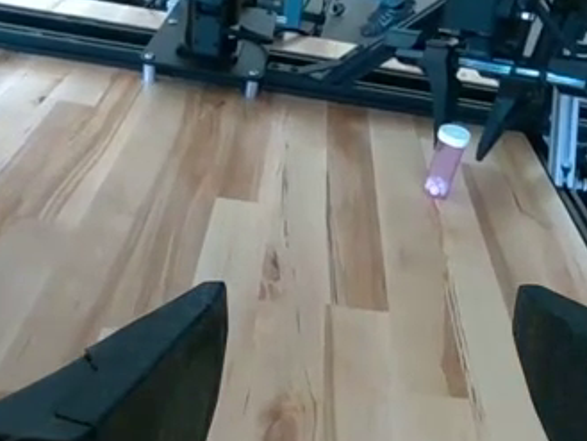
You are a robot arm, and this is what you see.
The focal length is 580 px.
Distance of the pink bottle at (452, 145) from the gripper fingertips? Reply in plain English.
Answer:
The distance separating the pink bottle at (452, 145) from the fingertips is 40.0 centimeters.
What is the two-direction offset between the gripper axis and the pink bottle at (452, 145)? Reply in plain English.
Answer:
In the gripper's frame, pointing the fingers straight at the pink bottle at (452, 145) calls for a shift of 9.2 centimeters right and 5.9 centimeters down.
